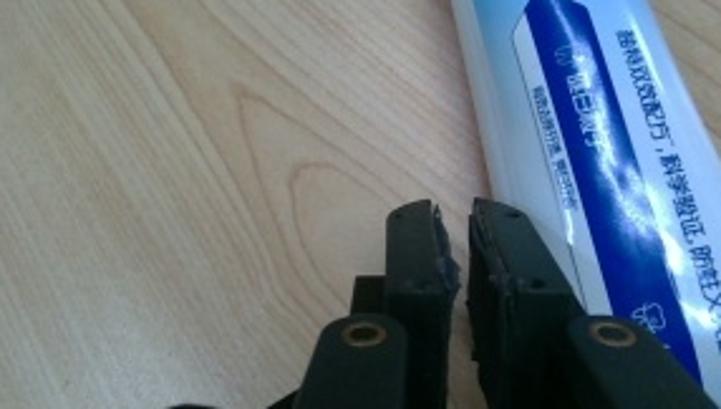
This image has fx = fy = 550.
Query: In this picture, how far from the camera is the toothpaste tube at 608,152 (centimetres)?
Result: approximately 9.6 centimetres
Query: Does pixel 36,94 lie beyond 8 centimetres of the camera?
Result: yes
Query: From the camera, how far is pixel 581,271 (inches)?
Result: approximately 3.3 inches
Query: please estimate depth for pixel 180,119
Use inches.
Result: approximately 6.0 inches
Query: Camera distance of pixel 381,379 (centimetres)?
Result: approximately 6.0 centimetres
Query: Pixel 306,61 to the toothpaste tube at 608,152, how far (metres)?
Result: approximately 0.085 metres
